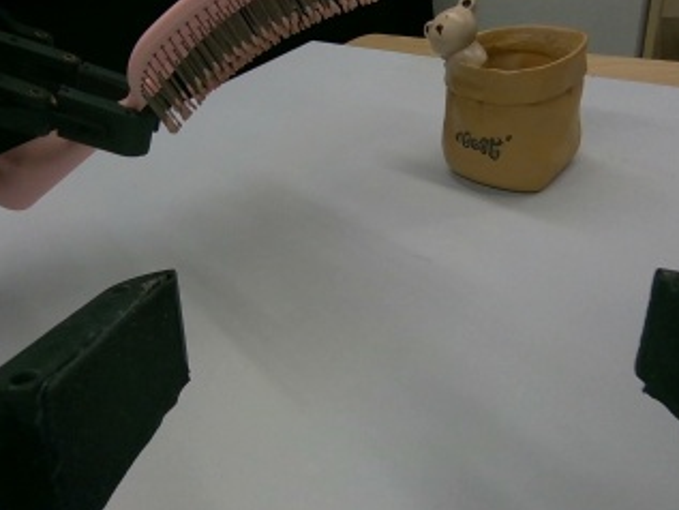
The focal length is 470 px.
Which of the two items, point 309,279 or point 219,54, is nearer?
point 219,54

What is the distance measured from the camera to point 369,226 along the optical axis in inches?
11.51

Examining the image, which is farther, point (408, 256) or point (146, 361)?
point (408, 256)

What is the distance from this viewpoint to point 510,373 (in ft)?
0.622

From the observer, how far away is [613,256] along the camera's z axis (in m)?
0.223

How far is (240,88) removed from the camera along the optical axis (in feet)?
1.837

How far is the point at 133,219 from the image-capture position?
0.374 metres

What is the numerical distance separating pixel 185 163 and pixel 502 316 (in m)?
0.327

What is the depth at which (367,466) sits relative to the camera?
0.177 meters

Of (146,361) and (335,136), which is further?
(335,136)

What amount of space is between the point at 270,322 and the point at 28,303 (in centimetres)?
18.1

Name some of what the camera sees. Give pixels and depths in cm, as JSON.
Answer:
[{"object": "bristles", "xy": [225, 35], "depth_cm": 21.0}, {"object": "cup", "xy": [512, 112], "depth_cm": 24.6}]

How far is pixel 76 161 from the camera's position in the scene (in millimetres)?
254

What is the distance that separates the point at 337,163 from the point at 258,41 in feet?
0.510

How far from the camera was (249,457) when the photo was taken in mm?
192

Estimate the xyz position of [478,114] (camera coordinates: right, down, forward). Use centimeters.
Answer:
(7.9, -8.0, 25.9)

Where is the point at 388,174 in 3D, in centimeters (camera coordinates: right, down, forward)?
(3.6, -5.8, 33.2)

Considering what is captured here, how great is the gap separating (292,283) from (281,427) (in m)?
0.089
